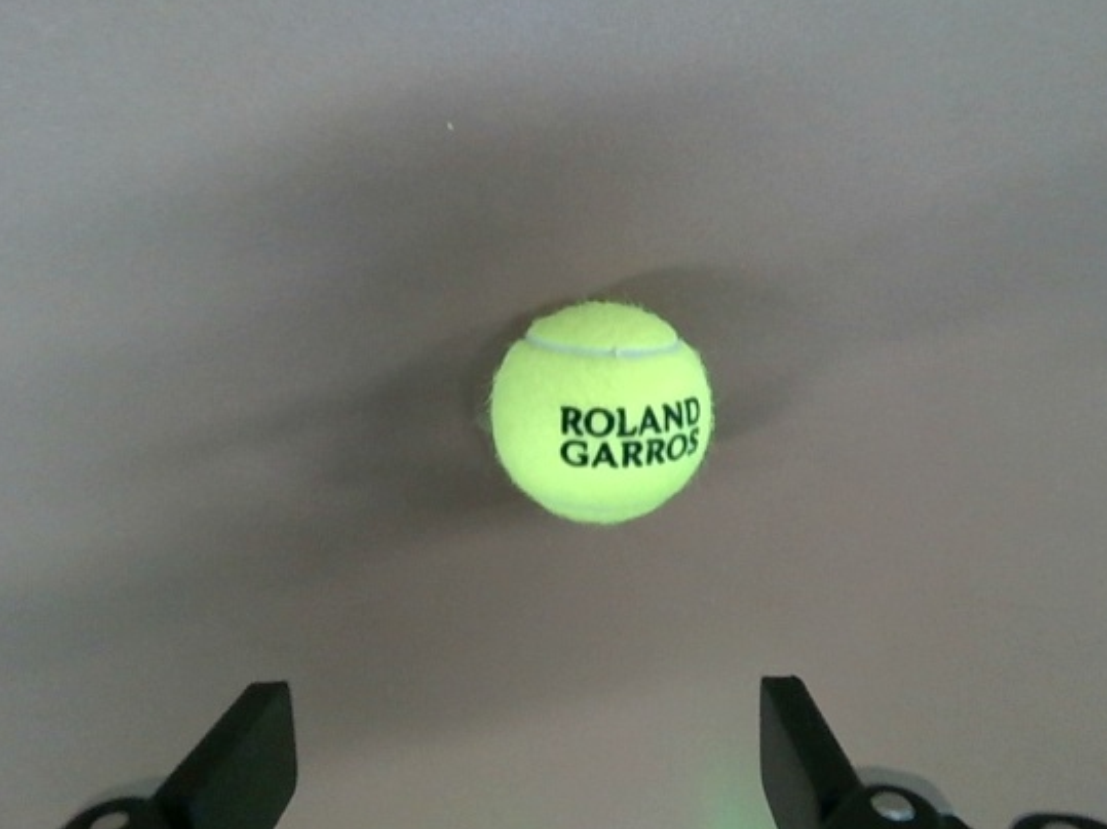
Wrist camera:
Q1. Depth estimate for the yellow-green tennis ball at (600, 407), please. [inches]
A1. 8.6

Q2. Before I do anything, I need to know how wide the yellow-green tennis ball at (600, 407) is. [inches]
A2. 2.6

